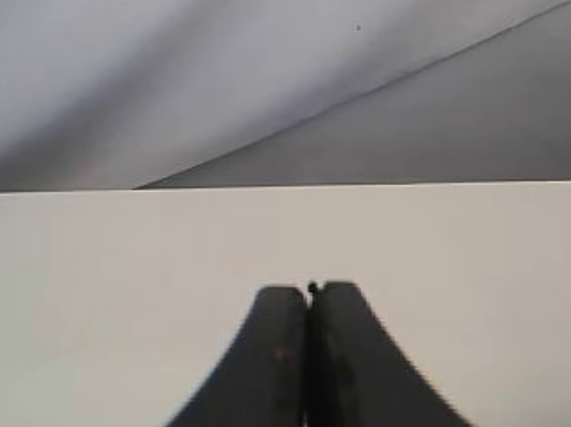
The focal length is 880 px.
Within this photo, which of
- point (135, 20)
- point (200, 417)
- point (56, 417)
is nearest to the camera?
point (200, 417)

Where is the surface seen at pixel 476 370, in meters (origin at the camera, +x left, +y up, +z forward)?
(-0.106, -0.087, 0.498)

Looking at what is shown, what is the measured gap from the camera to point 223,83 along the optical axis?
916 mm

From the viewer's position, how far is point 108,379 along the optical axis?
0.488 m

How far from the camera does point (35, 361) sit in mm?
503

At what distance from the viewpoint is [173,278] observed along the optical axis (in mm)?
585

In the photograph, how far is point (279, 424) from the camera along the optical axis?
8.2cm

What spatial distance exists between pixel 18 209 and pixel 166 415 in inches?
10.90

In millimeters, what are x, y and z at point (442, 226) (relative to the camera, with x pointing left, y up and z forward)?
(-117, -10, 657)

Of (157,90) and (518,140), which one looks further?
(518,140)

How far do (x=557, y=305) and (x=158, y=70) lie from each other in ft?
1.613

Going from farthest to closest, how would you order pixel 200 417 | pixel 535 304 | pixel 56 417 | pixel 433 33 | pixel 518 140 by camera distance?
pixel 518 140, pixel 433 33, pixel 535 304, pixel 56 417, pixel 200 417

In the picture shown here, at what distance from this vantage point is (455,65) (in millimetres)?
976

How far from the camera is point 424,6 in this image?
933 millimetres

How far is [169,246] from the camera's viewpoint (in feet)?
2.041

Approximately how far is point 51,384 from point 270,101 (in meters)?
0.514

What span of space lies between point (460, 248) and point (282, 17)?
0.378 m

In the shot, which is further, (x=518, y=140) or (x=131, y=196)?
(x=518, y=140)

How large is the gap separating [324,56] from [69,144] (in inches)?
11.05

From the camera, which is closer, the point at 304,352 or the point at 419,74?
the point at 304,352

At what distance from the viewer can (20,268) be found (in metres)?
0.595

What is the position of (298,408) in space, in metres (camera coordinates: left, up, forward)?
(-0.001, -0.019, 0.088)

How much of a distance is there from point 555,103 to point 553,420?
25.24 inches
